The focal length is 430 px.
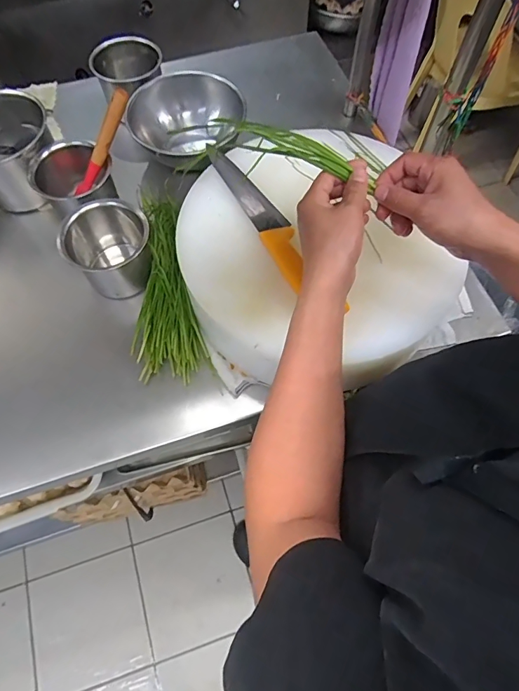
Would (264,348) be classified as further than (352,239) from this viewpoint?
Yes

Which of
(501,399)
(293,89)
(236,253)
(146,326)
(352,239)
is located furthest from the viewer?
(293,89)

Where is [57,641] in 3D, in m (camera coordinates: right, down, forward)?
(-0.550, 0.808, 1.162)

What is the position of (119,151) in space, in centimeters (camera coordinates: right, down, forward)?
(-26.4, -36.7, 80.5)

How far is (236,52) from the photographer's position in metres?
0.81

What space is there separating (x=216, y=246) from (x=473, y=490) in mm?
408

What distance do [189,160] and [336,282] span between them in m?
0.41

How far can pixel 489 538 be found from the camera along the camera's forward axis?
18.4 centimetres

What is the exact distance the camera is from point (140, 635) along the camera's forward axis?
1180mm

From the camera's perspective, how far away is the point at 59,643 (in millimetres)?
1160

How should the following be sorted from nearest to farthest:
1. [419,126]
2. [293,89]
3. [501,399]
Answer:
[501,399] → [293,89] → [419,126]

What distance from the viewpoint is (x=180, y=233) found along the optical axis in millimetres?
541

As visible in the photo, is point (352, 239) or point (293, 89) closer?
point (352, 239)

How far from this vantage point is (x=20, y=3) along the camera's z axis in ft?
4.21

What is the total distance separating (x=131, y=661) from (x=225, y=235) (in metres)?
1.22

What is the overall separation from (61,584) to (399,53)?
148.4 cm

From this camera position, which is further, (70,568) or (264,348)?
(70,568)

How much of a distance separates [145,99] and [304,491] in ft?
2.17

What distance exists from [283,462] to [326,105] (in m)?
0.78

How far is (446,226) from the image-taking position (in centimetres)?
38.8

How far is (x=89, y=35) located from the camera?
137.5cm

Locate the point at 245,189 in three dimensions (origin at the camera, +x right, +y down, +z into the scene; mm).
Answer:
(-18, -206, 563)

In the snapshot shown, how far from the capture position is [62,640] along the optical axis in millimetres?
1163
